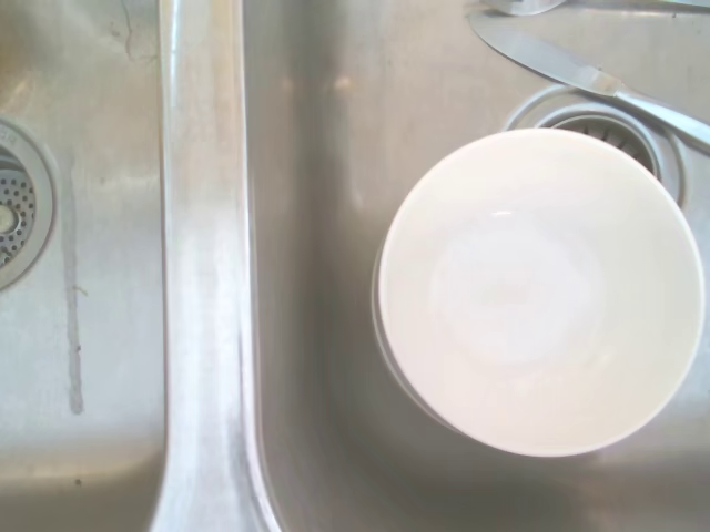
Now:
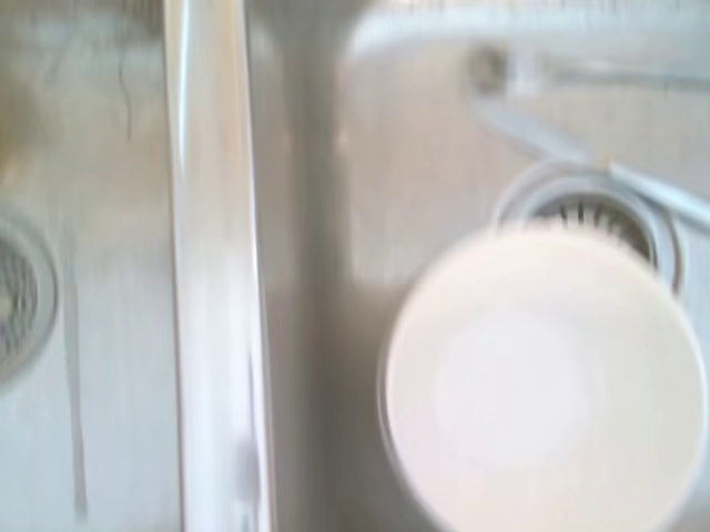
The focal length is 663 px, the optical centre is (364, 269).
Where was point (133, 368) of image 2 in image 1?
[130, 283]
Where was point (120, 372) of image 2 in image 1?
[116, 287]
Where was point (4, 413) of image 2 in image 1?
[1, 324]
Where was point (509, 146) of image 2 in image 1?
[514, 71]
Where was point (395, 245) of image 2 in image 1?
[395, 168]
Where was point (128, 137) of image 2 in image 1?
[129, 53]
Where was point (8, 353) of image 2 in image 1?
[6, 262]
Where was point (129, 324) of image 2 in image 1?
[126, 239]
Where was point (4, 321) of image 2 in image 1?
[4, 235]
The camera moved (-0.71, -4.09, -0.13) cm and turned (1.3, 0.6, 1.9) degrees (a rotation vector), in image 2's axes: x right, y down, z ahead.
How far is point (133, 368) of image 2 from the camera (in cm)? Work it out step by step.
In image 1: (130, 283)
Lens distortion: small
With the camera's turn undone = (130, 283) rotated by (-1.3, -0.6, -1.9) degrees = (123, 306)
Disparity in y = 306 - 368 = -62 px
Pixels from centre = 306 - 269 = 37 px
Depth = (focal length × move down - pixels from centre × move ahead) / disparity = (663 × (-4.09) - 37 × (-0.13)) / (-62) = (-2711.67 - (-4.81)) / (-62) = -2706.86 / (-62) = 43.7 cm
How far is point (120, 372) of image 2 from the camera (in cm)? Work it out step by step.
In image 1: (116, 287)
Lens distortion: small
With the camera's turn undone = (116, 287) rotated by (-1.3, -0.6, -1.9) degrees = (109, 311)
Disparity in y = 311 - 372 = -61 px
Pixels from centre = 311 - 269 = 42 px
Depth = (focal length × move down - pixels from centre × move ahead) / disparity = (663 × (-4.09) - 42 × (-0.13)) / (-61) = (-2711.67 - (-5.46)) / (-61) = -2706.21 / (-61) = 44.4 cm
